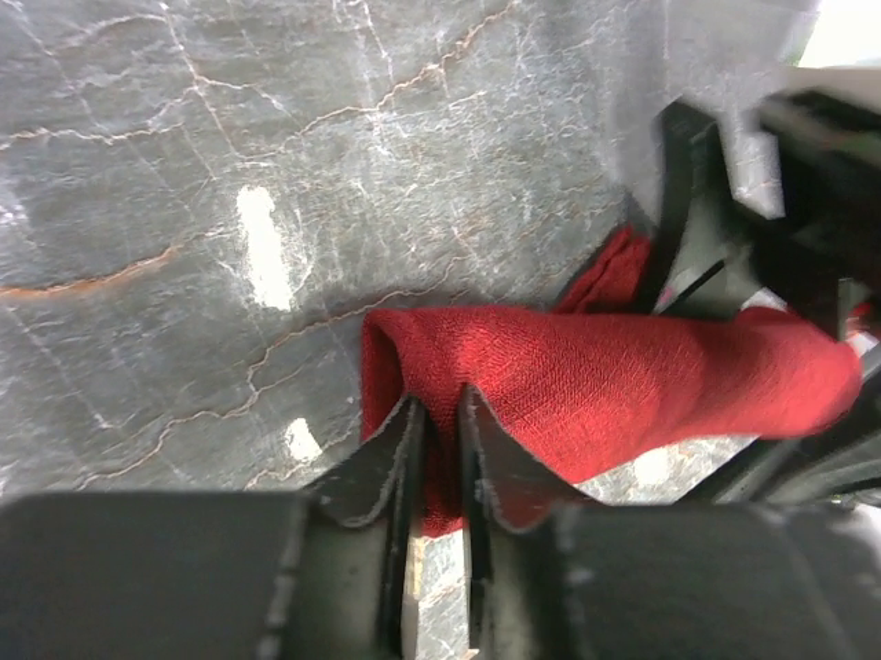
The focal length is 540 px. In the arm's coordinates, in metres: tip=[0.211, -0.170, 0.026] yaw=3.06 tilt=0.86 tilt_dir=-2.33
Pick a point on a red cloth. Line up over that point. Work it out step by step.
Red cloth: pixel (595, 391)
Where the gripper would land: (400, 378)
Error right in the picture: about 0.046 m
Error up in the picture: about -0.003 m
Picture right, in the arm's axes = (cos(yaw), sin(yaw)) = (cos(3.06), sin(3.06)) = (-0.997, 0.082)
Picture up, in the arm's axes = (-sin(yaw), cos(yaw)) = (-0.082, -0.997)
Move = error right * picture right + error up * picture up = 0.046 * (-0.997, 0.082) + (-0.003) * (-0.082, -0.997) = (-0.046, 0.007) m
Target = tip + move = (0.211, -0.170) + (-0.046, 0.007) = (0.165, -0.163) m
Length of the move = sqrt((-0.046)^2 + 0.007^2) = 0.047 m
Lined up before the move (within 0.02 m)? 0.047 >= 0.02, so no
